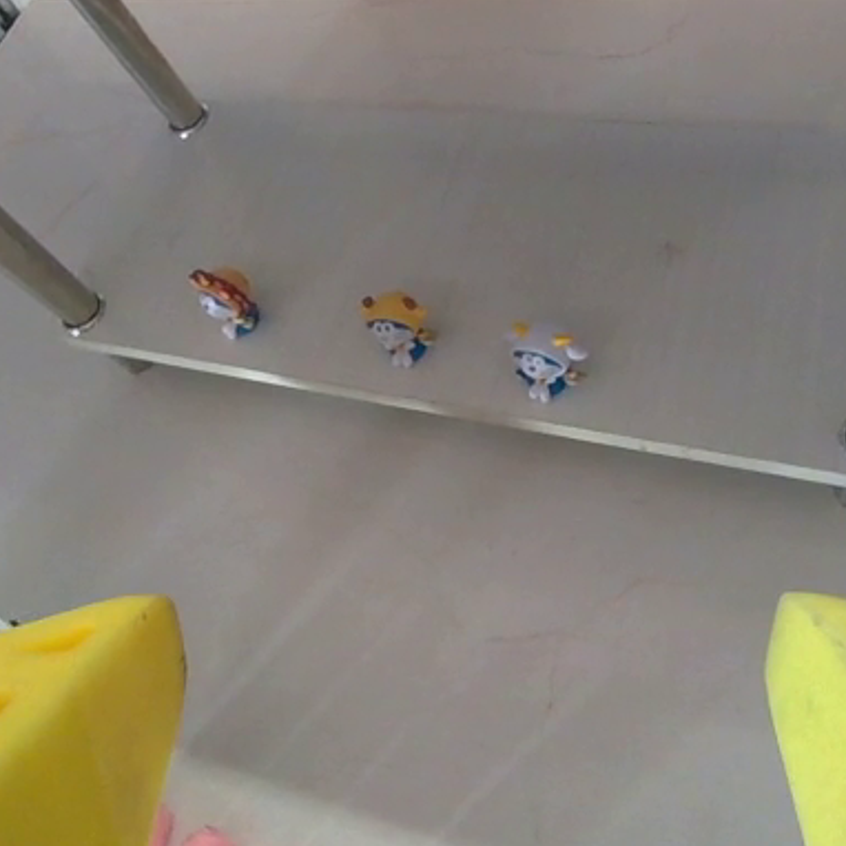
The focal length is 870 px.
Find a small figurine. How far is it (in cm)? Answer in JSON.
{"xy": [395, 317], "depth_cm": 44.3}
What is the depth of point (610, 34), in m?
0.646
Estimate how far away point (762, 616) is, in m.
0.428
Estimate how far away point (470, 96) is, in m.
0.649
